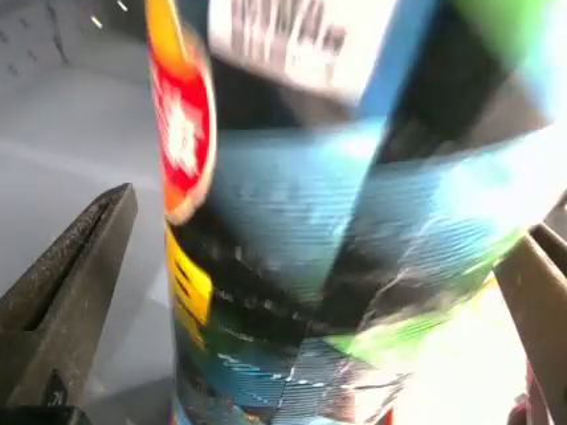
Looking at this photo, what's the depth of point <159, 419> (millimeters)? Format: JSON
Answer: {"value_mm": 166}
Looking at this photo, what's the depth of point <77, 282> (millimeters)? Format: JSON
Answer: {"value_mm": 84}
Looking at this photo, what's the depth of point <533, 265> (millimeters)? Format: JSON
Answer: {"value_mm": 97}
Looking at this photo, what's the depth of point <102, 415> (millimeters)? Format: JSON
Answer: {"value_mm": 162}
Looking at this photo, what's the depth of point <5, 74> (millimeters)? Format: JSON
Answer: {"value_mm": 301}
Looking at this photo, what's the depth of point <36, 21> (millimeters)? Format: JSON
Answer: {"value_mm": 323}
